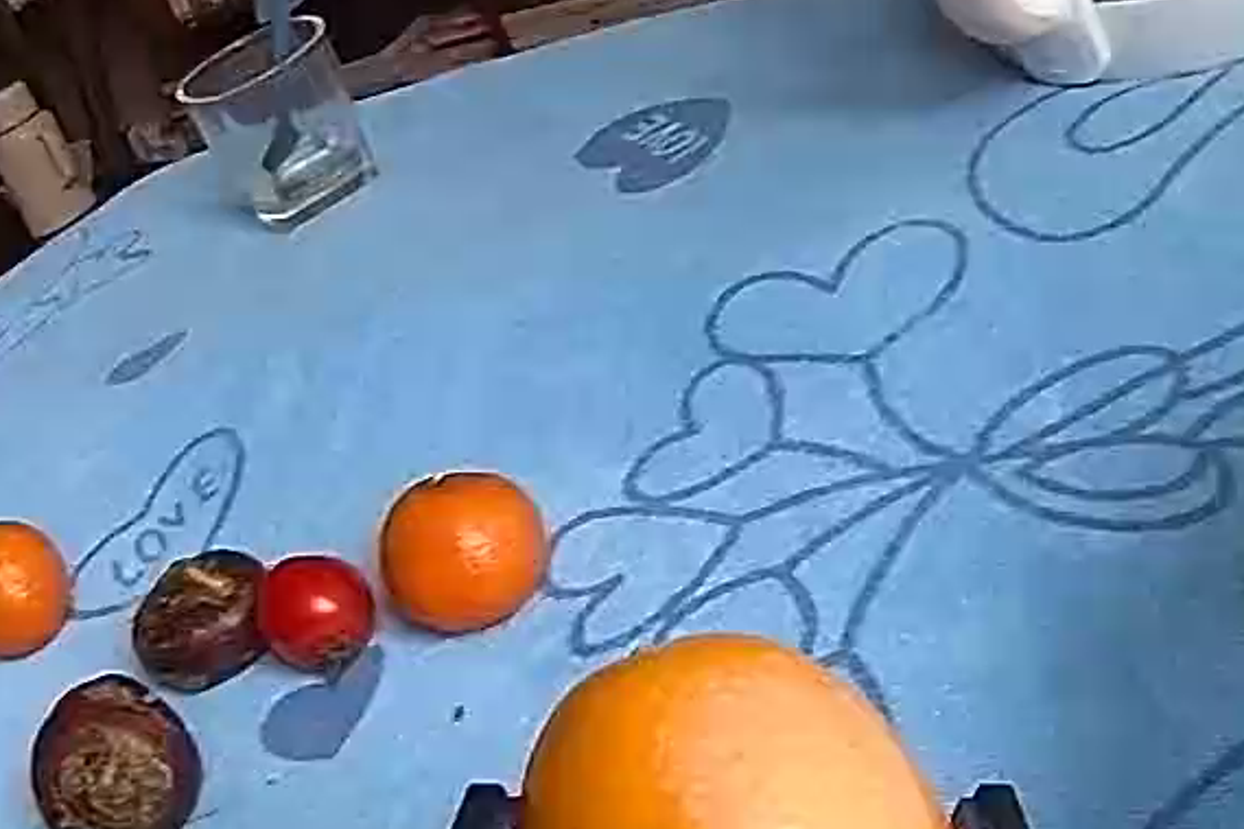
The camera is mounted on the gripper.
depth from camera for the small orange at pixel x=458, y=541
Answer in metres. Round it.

approx. 0.30 metres

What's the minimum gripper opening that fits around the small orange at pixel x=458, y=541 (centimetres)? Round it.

approx. 4 centimetres

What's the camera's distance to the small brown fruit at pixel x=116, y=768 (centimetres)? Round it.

approx. 28 centimetres

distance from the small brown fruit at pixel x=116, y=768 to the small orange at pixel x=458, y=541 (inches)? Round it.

approx. 4 inches

